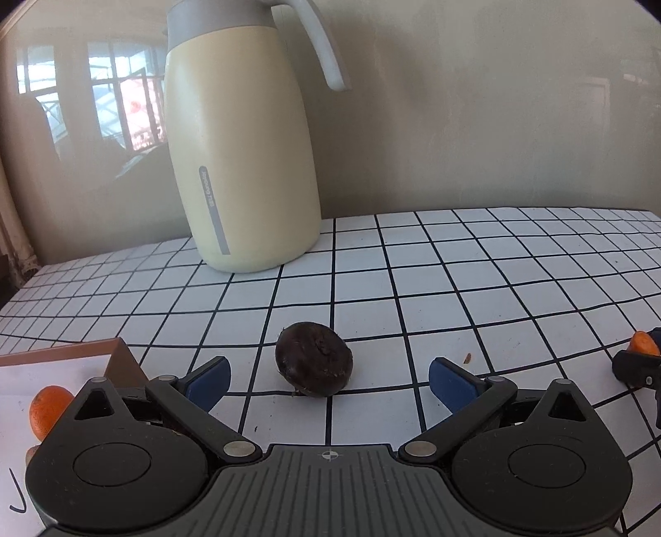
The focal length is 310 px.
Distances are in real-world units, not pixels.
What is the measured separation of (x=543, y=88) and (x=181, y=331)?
1.644ft

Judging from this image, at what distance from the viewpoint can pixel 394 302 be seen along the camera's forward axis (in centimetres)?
22.1

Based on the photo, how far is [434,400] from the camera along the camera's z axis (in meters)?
0.150

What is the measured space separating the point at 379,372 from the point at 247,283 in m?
0.148

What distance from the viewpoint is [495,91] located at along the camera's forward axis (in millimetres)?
290

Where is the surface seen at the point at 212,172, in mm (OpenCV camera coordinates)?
(-94, -90, 221)

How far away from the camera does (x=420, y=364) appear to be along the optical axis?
0.171 m

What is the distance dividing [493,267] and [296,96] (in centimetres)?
22.6

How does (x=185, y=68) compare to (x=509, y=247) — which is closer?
(x=185, y=68)

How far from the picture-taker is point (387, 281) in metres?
0.245

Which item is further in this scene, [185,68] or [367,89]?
[367,89]

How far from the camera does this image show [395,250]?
281mm

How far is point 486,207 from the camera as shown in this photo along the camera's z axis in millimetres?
375

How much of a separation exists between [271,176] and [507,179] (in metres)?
0.312

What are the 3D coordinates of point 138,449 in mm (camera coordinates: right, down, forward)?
(-43, 37, 53)

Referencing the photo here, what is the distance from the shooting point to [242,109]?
0.204 m

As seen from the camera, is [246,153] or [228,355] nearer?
[228,355]

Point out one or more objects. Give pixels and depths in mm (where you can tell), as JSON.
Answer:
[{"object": "checked tablecloth", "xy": [455, 281], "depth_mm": 233}, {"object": "tall cream thermos jug", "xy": [244, 145], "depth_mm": 217}, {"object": "orange citrus fruit", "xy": [48, 409]}, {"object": "dark brown round fruit", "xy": [314, 359], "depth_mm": 149}]
